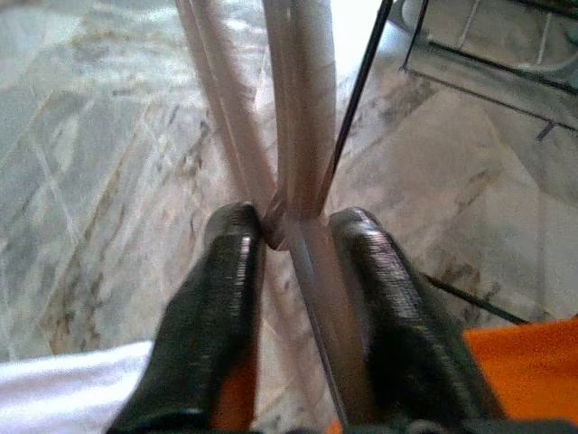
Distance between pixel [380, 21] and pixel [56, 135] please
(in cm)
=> around 90.6 cm
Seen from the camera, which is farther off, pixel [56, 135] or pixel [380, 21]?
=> pixel [56, 135]
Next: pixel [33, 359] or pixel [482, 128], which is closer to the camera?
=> pixel [33, 359]
